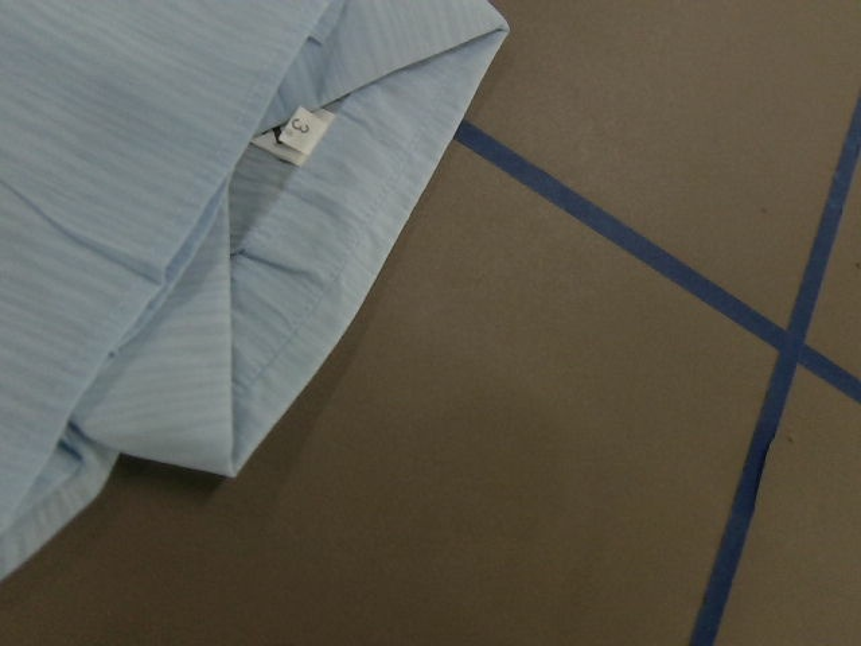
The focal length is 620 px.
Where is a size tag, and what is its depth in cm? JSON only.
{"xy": [293, 140], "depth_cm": 21.8}
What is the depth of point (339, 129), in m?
0.224
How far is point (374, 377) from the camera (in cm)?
21.0
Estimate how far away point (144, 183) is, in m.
0.199
